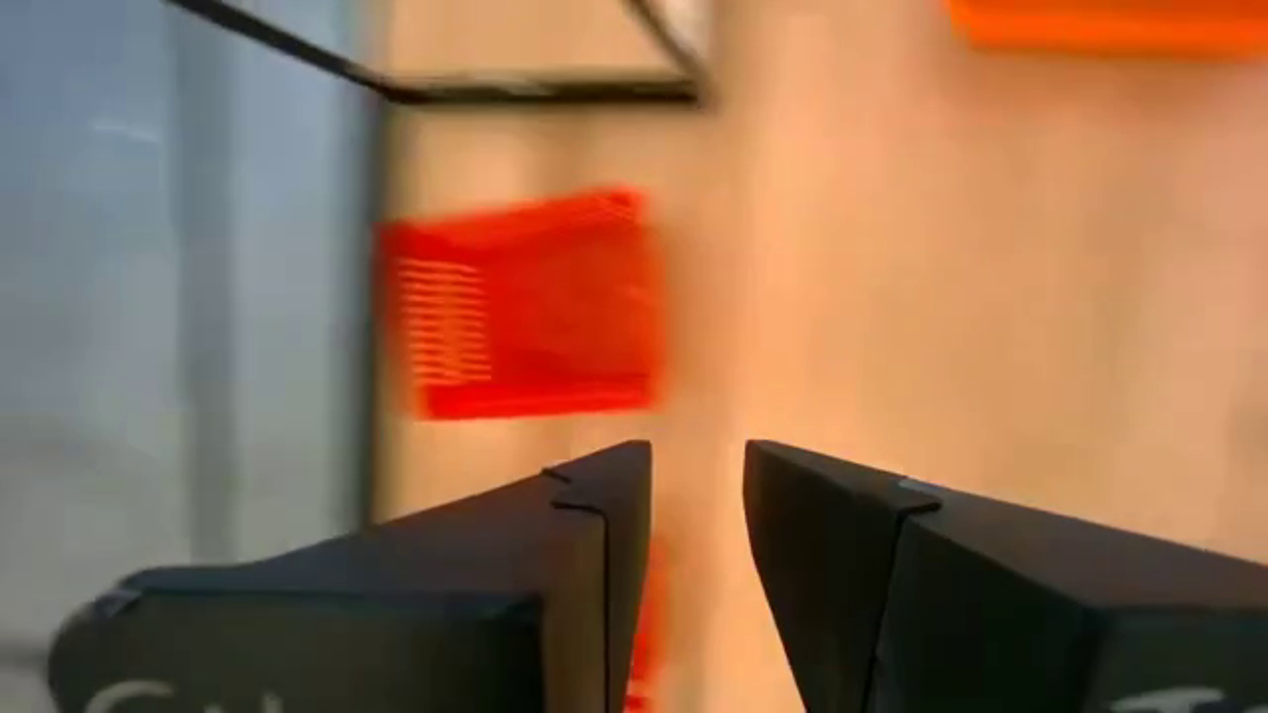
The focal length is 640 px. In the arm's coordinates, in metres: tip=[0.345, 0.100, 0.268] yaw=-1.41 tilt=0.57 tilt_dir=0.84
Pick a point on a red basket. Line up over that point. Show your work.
Red basket: at (522, 286)
Spot straight below the gripper: (839, 433)
Offset right in the picture ≈ -0.192 m
Offset up in the picture ≈ 0.095 m
Picture right, in the arm's axes = (cos(yaw), sin(yaw)) = (cos(-1.41), sin(-1.41)) = (0.160, -0.987)
Picture up, in the arm's axes = (-sin(yaw), cos(yaw)) = (0.987, 0.160)
Move = offset right × picture right + offset up × picture up = -0.192 × (0.160, -0.987) + 0.095 × (0.987, 0.160) = (0.063, 0.205) m
Goal = tip + move = (0.345, 0.100) + (0.063, 0.205) = (0.408, 0.305) m
Length of the move = √(0.063² + 0.205²) = 0.214 m
Lined up before moving (within 0.02 m)? 0.214 ≥ 0.02, so no
